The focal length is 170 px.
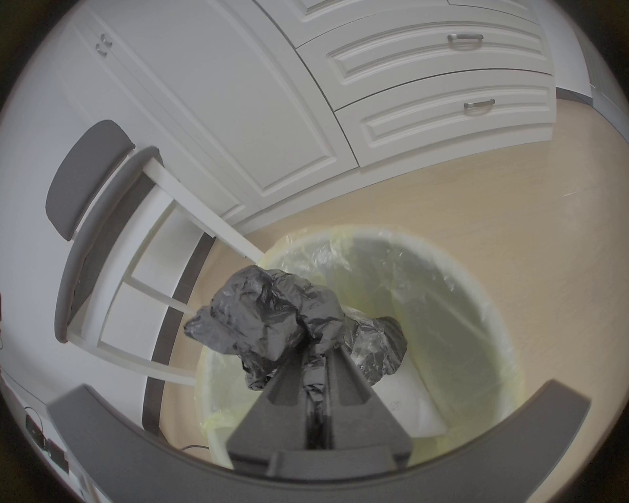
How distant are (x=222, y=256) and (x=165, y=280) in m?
0.357

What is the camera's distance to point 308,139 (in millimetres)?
423

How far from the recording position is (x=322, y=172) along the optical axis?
50.9 cm

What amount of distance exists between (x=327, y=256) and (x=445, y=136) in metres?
0.532

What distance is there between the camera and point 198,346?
542 mm

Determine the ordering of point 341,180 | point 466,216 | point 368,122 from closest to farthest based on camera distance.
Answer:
point 466,216, point 368,122, point 341,180

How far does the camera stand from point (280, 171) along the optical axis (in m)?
0.516

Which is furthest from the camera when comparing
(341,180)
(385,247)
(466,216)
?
(341,180)

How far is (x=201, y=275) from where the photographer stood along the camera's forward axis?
87.2cm

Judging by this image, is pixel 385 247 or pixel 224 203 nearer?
pixel 385 247

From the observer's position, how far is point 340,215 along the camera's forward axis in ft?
1.739

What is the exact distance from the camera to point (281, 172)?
0.521 m

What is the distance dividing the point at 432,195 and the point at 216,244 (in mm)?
1116

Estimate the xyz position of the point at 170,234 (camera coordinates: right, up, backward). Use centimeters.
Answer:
(-82.0, 9.7, -78.4)

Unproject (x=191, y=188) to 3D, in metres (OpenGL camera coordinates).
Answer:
(-0.501, 0.259, -0.577)

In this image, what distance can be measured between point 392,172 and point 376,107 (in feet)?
0.678

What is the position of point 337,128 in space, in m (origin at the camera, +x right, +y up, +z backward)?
(0.062, 0.329, -0.391)

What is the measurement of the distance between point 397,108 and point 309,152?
0.272 meters

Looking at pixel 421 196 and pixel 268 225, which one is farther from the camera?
pixel 268 225

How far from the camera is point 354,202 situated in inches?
20.74

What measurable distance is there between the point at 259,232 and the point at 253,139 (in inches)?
16.55

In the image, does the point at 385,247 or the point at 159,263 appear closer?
the point at 385,247

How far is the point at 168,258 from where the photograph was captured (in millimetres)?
759
